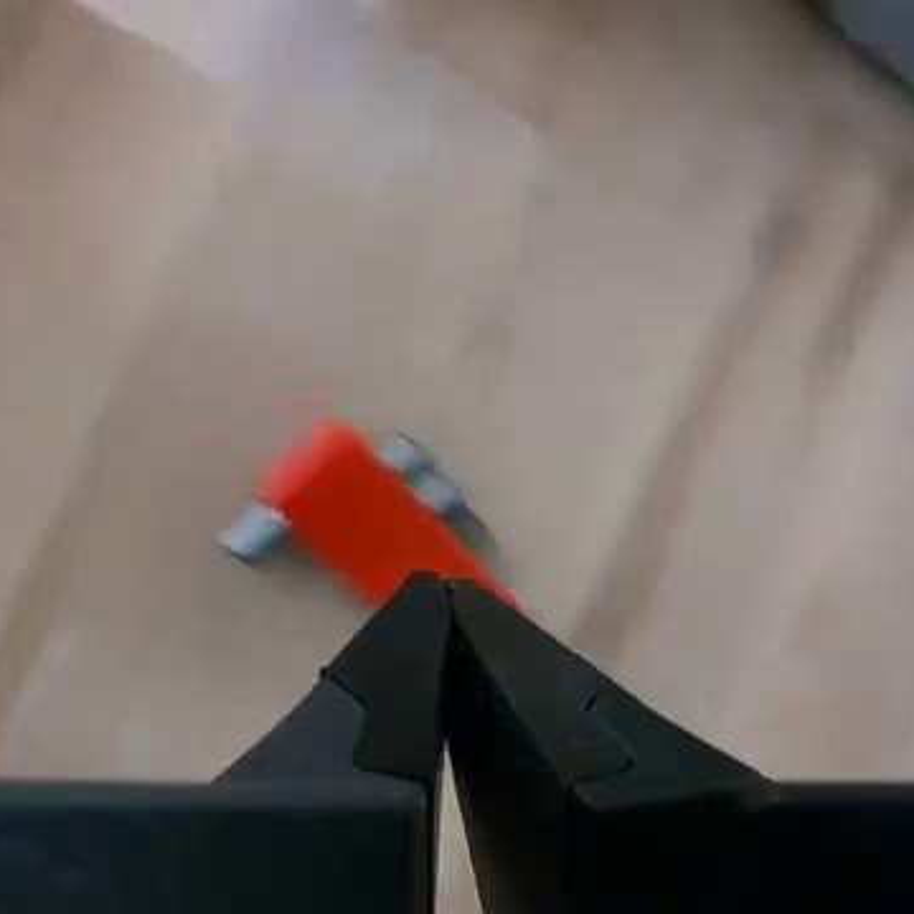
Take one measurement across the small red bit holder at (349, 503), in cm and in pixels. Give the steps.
True size ≈ 2.5 cm
Opposite edges: (360, 592), (416, 445)
Apparent size = √((416 - 360)² + (592 - 445)²) = 157 px
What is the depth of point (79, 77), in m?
0.114
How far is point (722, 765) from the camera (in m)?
0.059
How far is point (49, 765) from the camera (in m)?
0.125
